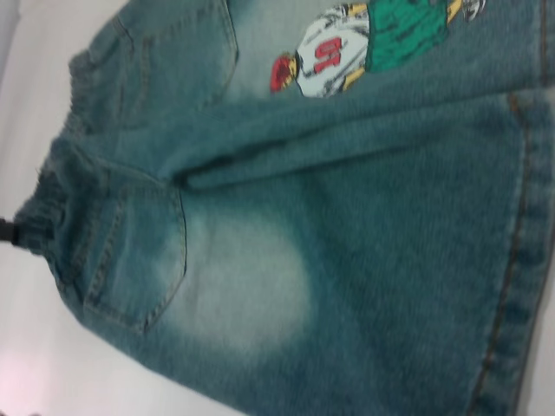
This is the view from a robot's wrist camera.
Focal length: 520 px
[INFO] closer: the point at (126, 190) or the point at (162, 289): point at (162, 289)
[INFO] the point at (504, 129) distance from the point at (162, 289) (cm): 27.6
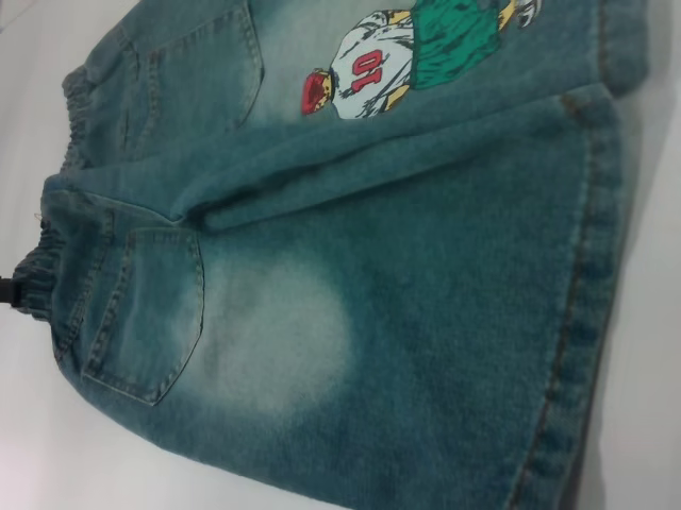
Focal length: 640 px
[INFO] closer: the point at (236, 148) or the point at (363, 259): point at (363, 259)
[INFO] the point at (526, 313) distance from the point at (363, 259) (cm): 9.4
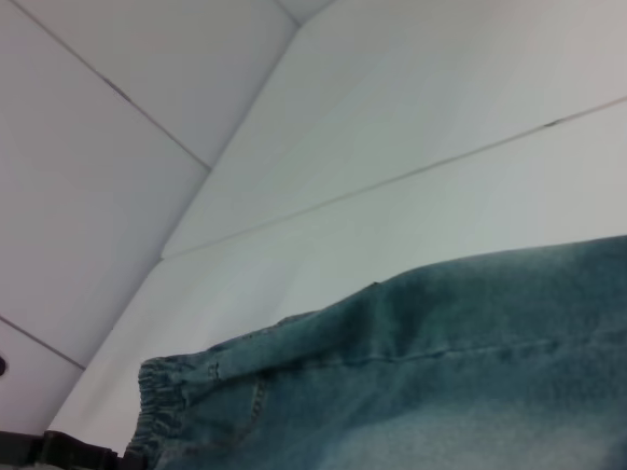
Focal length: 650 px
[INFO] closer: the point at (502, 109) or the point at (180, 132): point at (502, 109)
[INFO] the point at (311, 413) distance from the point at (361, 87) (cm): 50.7
